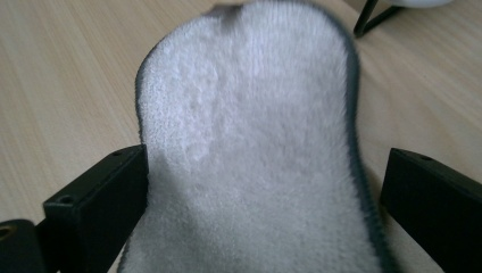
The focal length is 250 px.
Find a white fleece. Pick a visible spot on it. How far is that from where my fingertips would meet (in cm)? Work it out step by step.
Where the fingertips would meet: at (260, 150), depth ≈ 11.2 cm
White fleece: at (254, 212), depth ≈ 8.6 cm
Forward = object depth - fingertip depth = 8.6 - 11.2 = -2.6 cm
Right of the fingertips ≈ -0.4 cm
Down from the fingertips ≈ 2.0 cm
Distance = sqrt(forward^2 + right^2 + down^2) = sqrt((-2.6)^2 + (-0.4)^2 + 2.0^2) = 3.3 cm
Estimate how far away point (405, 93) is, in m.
0.11
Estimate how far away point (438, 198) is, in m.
0.06
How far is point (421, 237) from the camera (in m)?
0.07
